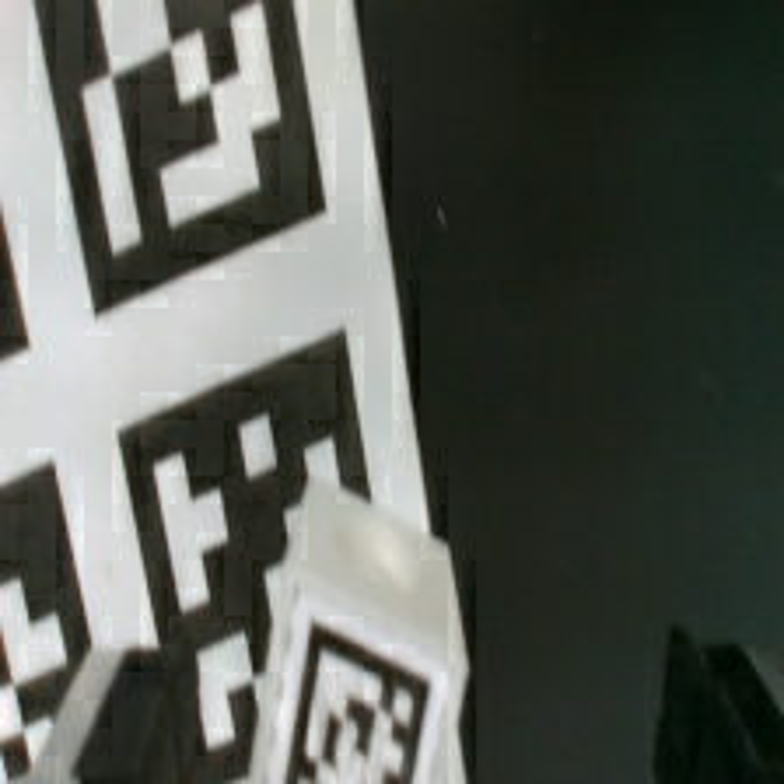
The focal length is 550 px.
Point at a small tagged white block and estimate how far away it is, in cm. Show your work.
Location: (369, 663)
Edge pixels: (275, 631), (464, 643)
Apparent size = √((464 - 275)² + (643 - 631)²) = 189 px
True size ≈ 3.0 cm
Depth = focal length × true size / apparent size = 550 × 3.0 / 189 = 8.7 cm
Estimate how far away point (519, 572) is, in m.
0.117
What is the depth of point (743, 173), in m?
0.109
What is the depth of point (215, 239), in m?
0.109
